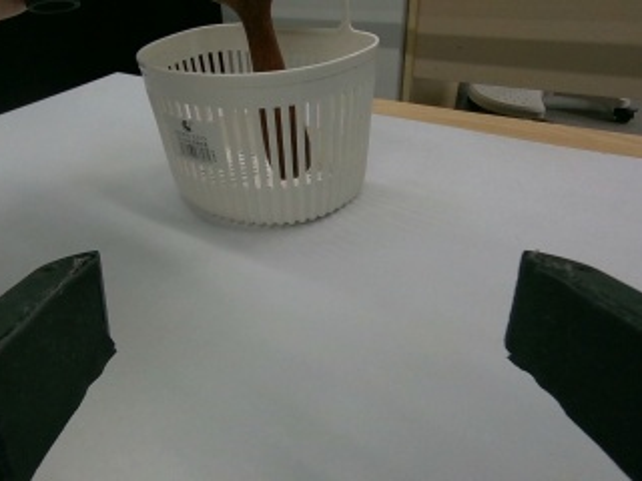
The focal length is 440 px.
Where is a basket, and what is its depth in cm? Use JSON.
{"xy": [263, 131], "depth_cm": 25.1}
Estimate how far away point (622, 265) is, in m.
0.230
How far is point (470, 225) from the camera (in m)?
0.271
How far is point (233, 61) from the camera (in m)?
0.350
